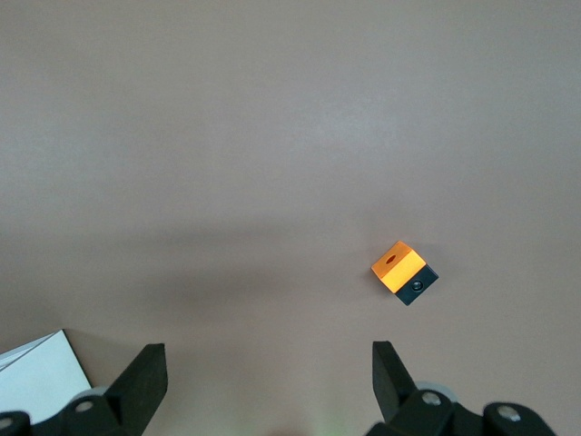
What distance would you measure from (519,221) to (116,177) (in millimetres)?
718

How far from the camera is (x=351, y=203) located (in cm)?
61.8

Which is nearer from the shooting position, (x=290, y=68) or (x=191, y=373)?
(x=290, y=68)

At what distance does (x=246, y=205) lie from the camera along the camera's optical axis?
0.621 meters

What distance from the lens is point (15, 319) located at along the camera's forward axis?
2.153ft

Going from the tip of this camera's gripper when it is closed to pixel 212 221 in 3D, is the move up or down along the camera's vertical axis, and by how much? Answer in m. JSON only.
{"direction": "up", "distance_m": 0.057}

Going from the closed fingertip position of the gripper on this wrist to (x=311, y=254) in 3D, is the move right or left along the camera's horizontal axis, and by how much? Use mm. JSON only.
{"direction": "right", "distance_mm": 45}

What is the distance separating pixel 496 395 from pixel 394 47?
2.200ft

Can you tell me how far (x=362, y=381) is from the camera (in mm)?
670

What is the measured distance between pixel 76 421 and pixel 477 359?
72.8 cm

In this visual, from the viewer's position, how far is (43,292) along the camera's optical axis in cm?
64.8

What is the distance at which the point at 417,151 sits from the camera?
0.604 metres

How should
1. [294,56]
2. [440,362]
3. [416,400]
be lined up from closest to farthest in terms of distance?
[416,400], [294,56], [440,362]

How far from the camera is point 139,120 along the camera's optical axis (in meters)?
0.601

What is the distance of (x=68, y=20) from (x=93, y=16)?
0.043 metres

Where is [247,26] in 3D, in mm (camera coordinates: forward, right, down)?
(577, -75, -318)

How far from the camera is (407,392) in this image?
11.4 cm

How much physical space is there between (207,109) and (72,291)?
41.9 cm

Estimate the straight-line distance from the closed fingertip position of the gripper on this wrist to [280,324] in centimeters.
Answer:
50.8

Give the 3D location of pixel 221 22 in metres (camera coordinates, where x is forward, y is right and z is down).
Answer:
(0.576, -0.117, -0.326)

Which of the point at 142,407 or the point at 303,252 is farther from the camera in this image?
the point at 303,252

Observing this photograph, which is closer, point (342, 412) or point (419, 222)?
point (419, 222)

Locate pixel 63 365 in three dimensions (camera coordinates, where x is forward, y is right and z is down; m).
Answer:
(0.630, -0.416, 0.265)

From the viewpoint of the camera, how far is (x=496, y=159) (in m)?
0.604

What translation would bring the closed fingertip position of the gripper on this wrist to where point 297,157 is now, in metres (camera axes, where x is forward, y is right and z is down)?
(0.444, 0.019, -0.166)

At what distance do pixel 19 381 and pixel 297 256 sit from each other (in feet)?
1.589

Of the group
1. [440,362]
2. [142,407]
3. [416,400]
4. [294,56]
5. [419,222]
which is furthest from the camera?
[440,362]
